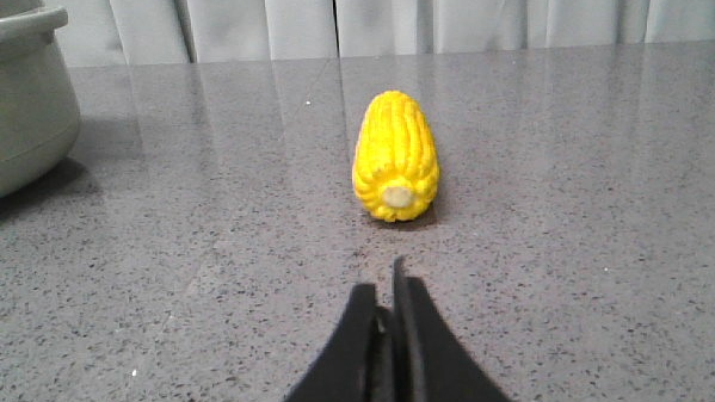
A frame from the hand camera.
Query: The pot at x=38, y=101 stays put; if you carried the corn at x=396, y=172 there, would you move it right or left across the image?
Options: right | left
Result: left
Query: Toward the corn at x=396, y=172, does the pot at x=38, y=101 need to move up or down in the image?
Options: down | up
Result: down
